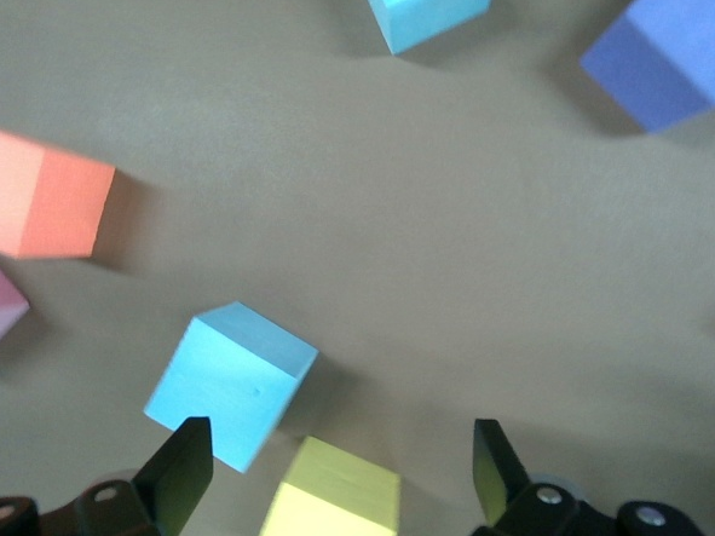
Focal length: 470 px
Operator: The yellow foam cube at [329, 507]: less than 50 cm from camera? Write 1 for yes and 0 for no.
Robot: 1
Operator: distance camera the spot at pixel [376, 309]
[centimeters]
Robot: Maybe 28.8 cm.
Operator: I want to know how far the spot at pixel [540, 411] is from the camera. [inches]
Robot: It's about 11.0 in away.
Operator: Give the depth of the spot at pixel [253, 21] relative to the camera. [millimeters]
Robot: Roughly 287 mm from the viewpoint.
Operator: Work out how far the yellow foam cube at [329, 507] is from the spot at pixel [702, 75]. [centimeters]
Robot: Straight line: 27.1 cm.
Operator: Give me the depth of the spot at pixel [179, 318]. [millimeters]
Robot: Roughly 304 mm.
